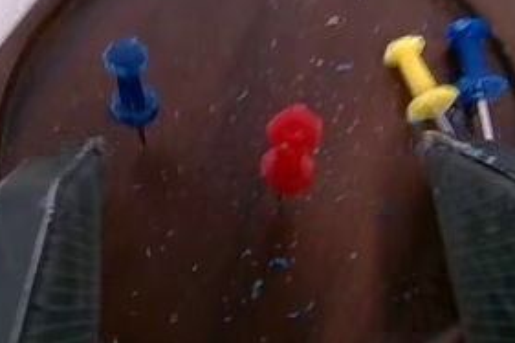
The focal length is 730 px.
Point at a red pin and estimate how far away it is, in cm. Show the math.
Pixel: (290, 149)
Endpoints: (284, 194), (297, 105)
Size in the image = √((297 - 284)² + (194 - 105)²) = 90 px
True size ≈ 1.4 cm
Distance from the camera = focal length · true size / size in the image = 730 · 1.4 / 90 = 11.4 cm
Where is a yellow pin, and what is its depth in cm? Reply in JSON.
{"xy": [418, 76], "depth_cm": 11.9}
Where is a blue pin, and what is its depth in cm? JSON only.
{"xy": [125, 81], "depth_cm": 10.2}
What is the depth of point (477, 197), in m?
0.086
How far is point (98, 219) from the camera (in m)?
0.106
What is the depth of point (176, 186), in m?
0.115
